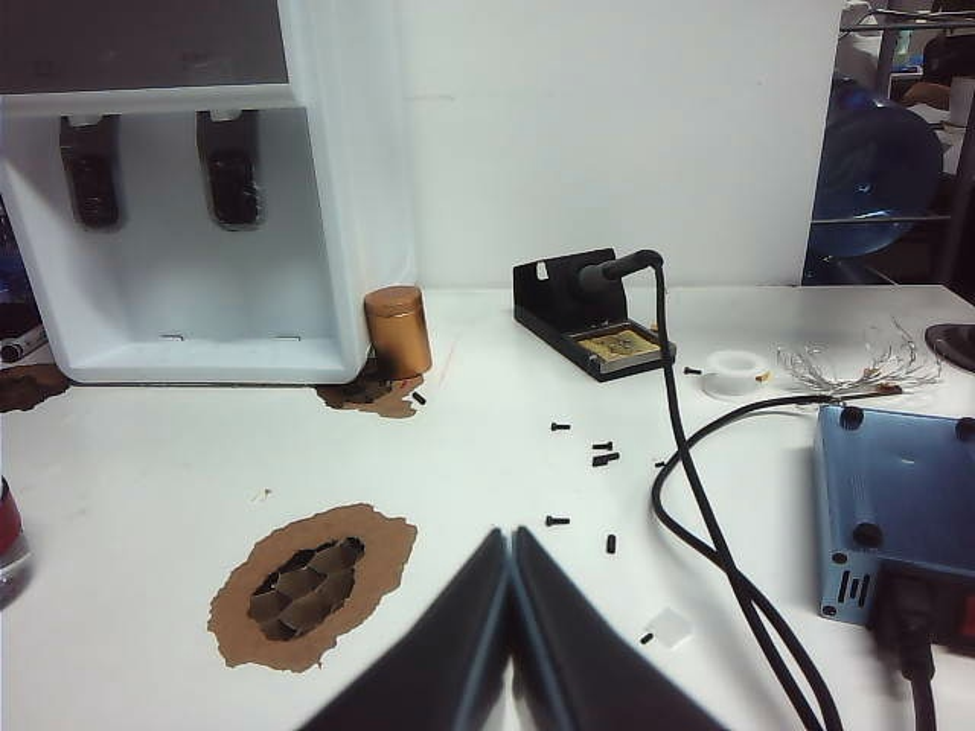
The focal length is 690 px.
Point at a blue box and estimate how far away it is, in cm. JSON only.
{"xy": [899, 510], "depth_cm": 33.7}
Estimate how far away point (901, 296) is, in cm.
68.8
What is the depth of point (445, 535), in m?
0.389
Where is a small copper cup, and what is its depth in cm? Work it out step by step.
Pixel: (399, 331)
Edges: (390, 286), (404, 378)
Size in the image = sqrt((404 - 390)^2 + (378 - 286)^2) = 93 px
Real size: about 7.7 cm
Depth = focal length * real size / size in the image = 690 * 7.7 / 93 = 57.1 cm
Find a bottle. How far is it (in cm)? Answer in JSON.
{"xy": [11, 539], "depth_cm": 35.1}
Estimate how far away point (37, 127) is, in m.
0.504
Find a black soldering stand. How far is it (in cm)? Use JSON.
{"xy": [588, 319], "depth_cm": 61.6}
